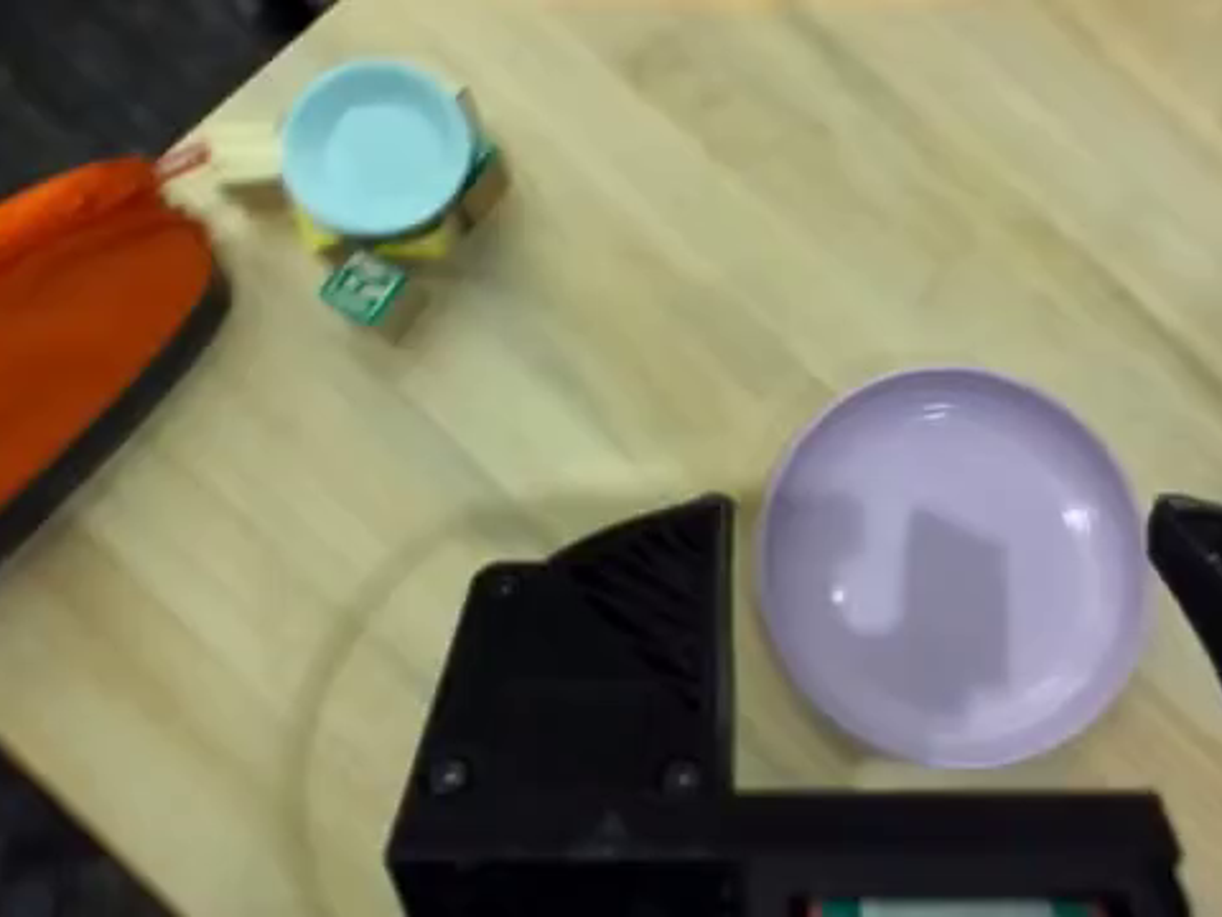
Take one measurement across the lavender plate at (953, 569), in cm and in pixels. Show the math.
Real span ≈ 17.6 cm
Edge pixels: (953, 370), (953, 765)
Span in the image = 765 − 370 = 395 px
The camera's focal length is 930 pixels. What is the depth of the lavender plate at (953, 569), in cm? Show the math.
Depth = focal length × real span / span in the image = 930 × 17.6 / 395 = 41.4 cm
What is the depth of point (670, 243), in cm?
44.8
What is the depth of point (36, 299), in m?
0.35
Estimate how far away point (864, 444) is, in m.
0.43
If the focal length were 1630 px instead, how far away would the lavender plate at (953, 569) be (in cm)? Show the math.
Depth = focal length × real span / span in the image = 1630 × 17.6 / 395 = 72.6 cm
